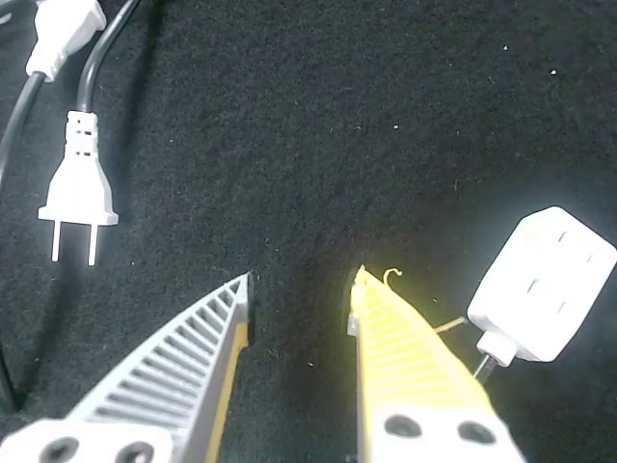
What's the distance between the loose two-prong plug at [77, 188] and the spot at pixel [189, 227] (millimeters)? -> About 39mm.
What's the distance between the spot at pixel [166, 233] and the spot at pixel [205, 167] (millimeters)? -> About 29mm.
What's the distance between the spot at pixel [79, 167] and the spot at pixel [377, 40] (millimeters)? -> About 128mm.
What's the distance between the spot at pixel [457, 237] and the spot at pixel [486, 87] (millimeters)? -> About 66mm.
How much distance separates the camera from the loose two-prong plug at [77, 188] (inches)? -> I'd estimate 5.8in.
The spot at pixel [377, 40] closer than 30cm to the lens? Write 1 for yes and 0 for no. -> 1
